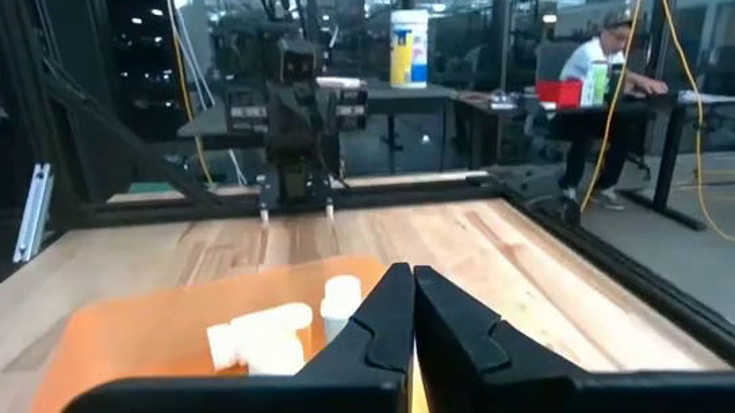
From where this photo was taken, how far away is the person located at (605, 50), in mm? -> 2860 millimetres
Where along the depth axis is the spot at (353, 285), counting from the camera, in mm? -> 390 millimetres
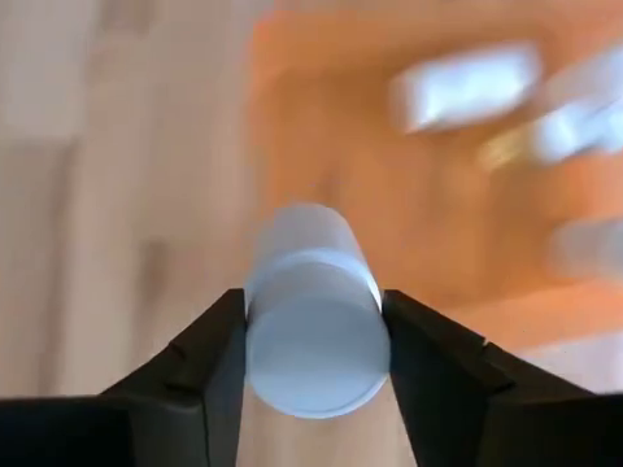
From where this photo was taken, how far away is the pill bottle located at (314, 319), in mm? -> 90 millimetres
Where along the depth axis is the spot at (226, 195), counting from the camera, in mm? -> 247 millimetres
